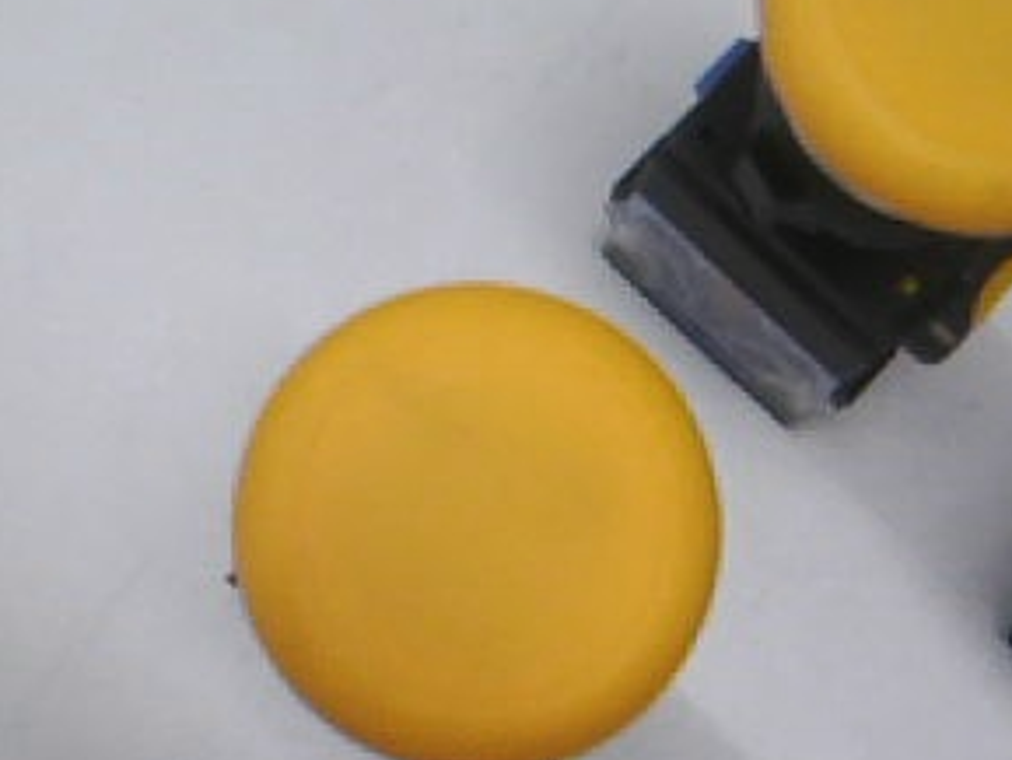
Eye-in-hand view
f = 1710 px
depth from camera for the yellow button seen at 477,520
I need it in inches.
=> 5.1 inches
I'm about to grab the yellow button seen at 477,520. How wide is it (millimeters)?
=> 37 millimeters
